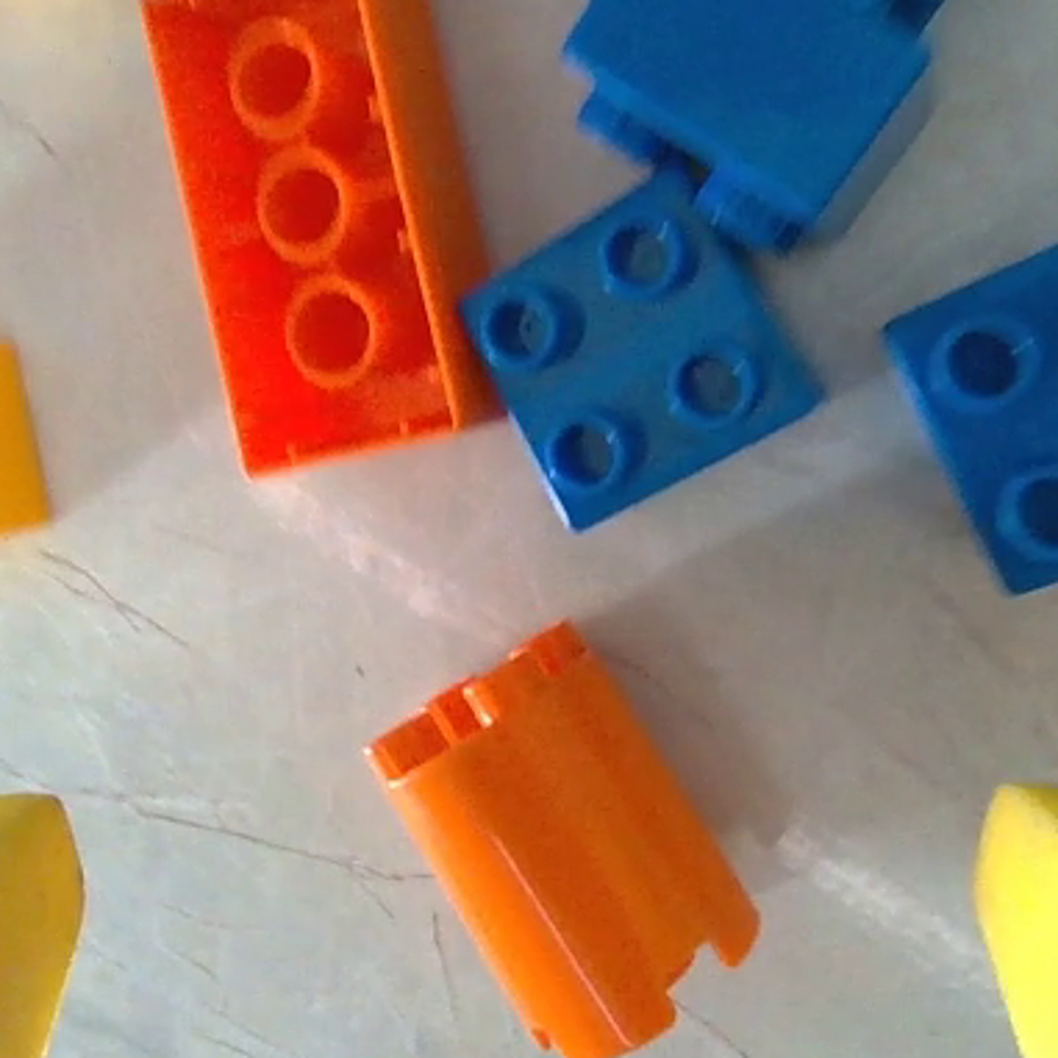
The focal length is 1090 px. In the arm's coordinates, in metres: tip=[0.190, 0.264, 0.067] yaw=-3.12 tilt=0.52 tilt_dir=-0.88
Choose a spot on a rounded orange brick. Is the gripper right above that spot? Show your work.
Rounded orange brick: at (562, 853)
Where the gripper would land: (664, 675)
Gap right in the image ~ -0.006 m
Gap up in the image ~ -0.015 m
Image right, in the arm's axes = (cos(yaw), sin(yaw)) = (cos(-3.12), sin(-3.12)) = (-1.000, -0.022)
Image up, in the arm's axes = (-sin(yaw), cos(yaw)) = (0.022, -1.000)
Move = gap right * image right + gap up * image up = -0.006 * (-1.000, -0.022) + (-0.015) * (0.022, -1.000) = (0.006, 0.015) m
Goal = tip + move = (0.190, 0.264) + (0.006, 0.015) = (0.196, 0.279) m
Distance to move = sqrt(0.006**2 + 0.015**2) = 0.016 m
Lined up (within 0.02 m)? 0.016 < 0.02, so yes
